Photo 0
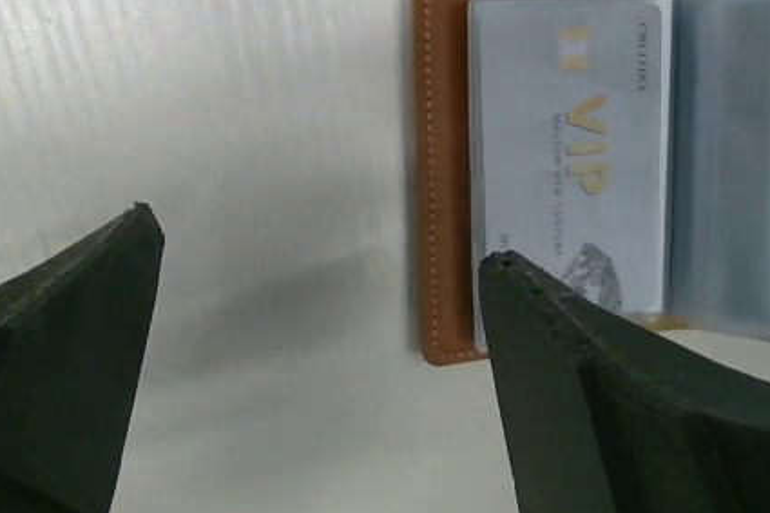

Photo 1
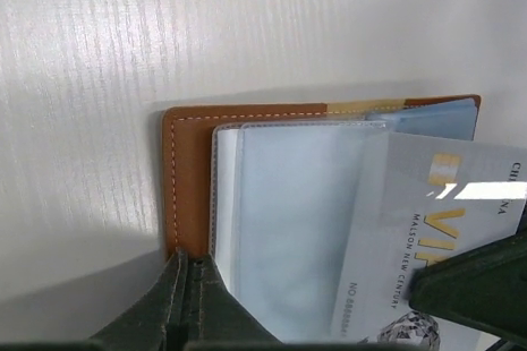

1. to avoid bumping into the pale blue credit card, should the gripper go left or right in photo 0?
Left.
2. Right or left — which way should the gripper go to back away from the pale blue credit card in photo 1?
Left.
